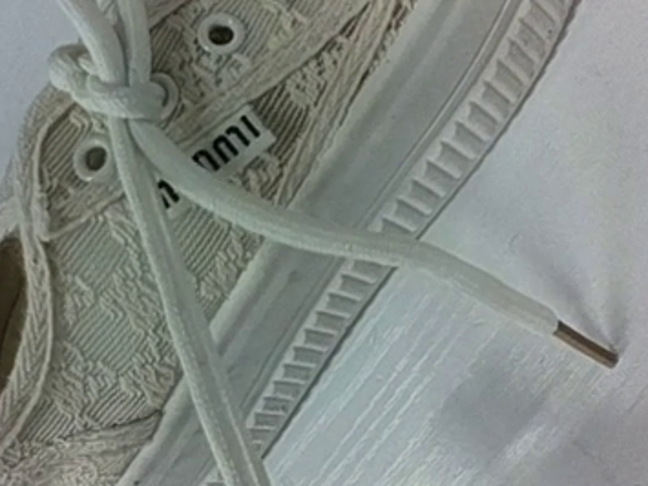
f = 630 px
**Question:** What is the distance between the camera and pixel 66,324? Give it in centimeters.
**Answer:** 11 centimeters

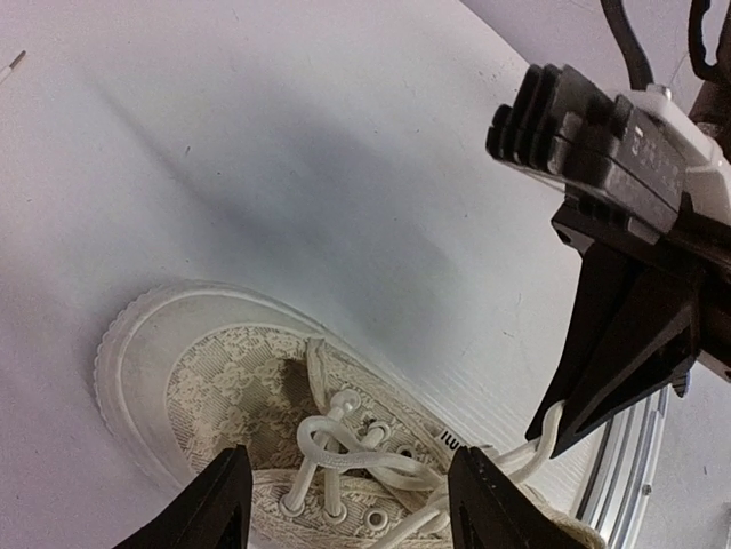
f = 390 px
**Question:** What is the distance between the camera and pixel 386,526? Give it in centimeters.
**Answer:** 12 centimeters

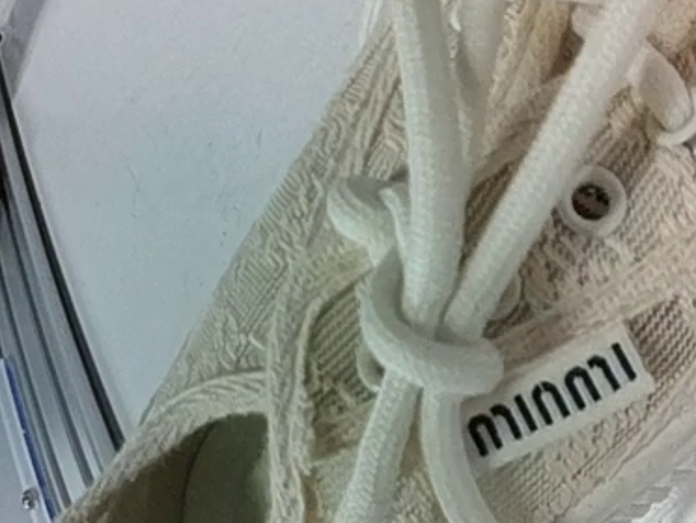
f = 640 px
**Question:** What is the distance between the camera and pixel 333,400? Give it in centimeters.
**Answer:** 8 centimeters

